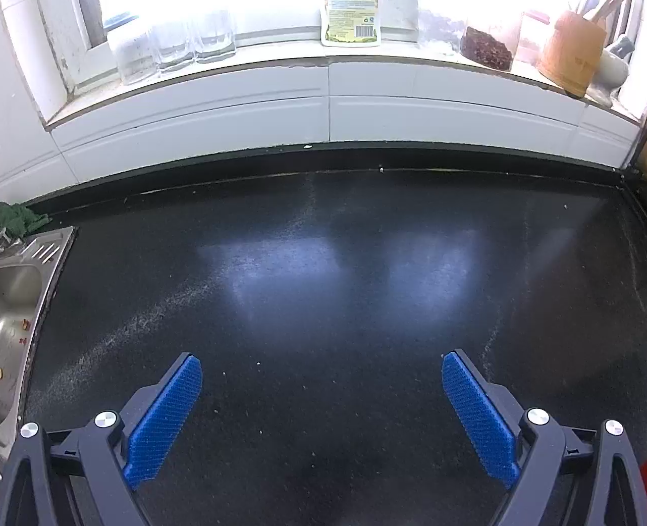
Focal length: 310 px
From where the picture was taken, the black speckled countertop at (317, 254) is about 35.3 centimeters away.
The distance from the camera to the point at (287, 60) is 31.7 centimeters.
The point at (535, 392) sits 24.6 centimeters from the camera.
